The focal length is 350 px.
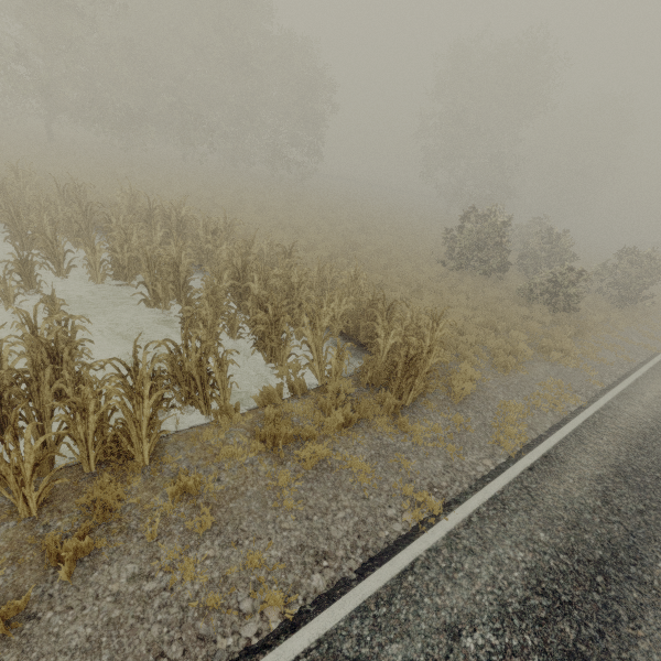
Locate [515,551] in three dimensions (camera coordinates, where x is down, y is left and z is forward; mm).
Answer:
(3154, -2634, 5020)

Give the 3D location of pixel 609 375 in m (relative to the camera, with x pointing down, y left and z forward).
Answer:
(1.52, -9.46, 11.94)

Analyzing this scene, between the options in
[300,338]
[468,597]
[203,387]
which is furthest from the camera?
[300,338]

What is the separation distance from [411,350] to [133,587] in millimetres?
5725

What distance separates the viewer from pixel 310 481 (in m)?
5.52

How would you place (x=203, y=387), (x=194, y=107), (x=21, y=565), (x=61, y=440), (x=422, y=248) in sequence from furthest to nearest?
(x=194, y=107), (x=422, y=248), (x=203, y=387), (x=61, y=440), (x=21, y=565)

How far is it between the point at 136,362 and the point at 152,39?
103 ft

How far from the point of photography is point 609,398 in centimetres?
1007

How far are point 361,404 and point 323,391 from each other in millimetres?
1135

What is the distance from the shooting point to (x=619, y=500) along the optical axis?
20.9 ft

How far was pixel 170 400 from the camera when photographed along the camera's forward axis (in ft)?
21.4

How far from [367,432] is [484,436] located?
2666mm

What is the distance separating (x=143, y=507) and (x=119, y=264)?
778 cm

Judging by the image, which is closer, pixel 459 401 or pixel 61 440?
pixel 61 440

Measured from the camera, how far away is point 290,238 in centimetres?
1634

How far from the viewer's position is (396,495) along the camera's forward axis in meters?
5.60

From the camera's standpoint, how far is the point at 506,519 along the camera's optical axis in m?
5.51

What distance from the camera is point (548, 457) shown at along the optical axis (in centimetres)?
709

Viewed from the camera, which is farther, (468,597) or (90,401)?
(90,401)

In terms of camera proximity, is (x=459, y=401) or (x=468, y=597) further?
(x=459, y=401)

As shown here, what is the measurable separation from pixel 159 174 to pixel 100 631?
25.7 m
